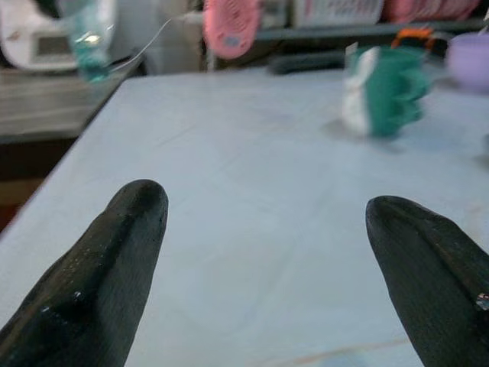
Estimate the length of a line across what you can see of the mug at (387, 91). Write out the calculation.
Actual size ≈ 8.4 cm
Edges: (344, 88), (424, 95)
Apparent size = sqrt((424 - 344)^2 + (95 - 88)^2) = 80 px
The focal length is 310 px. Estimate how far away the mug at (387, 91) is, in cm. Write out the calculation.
Distance = focal length * actual size / apparent size = 310 * 8.4 / 80 = 32.5 cm
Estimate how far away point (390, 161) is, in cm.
31.8
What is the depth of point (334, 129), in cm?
39.2
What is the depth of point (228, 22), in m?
0.636
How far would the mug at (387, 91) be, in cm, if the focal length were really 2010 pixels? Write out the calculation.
Distance = focal length * actual size / apparent size = 2010 * 8.4 / 80 = 211.1 cm
